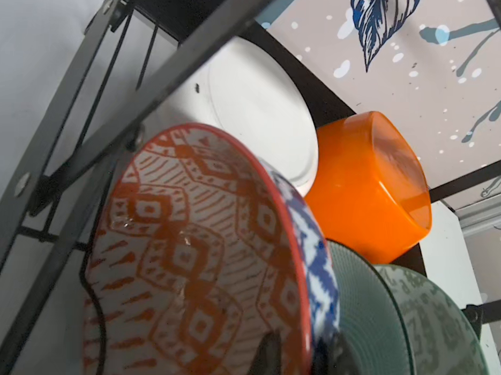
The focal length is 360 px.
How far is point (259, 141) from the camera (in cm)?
19.2
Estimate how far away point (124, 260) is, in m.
0.151
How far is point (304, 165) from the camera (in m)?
0.215
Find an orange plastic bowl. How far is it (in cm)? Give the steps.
Position in the image: (368, 199)
Edge pixels: (331, 124), (401, 253)
Apparent span = √((401 − 331)² + (253 − 124)²) = 147 px
Physical span ≈ 9.9 cm
Depth = focal length × physical span ÷ apparent span = 360 × 9.9 ÷ 147 = 24.2 cm
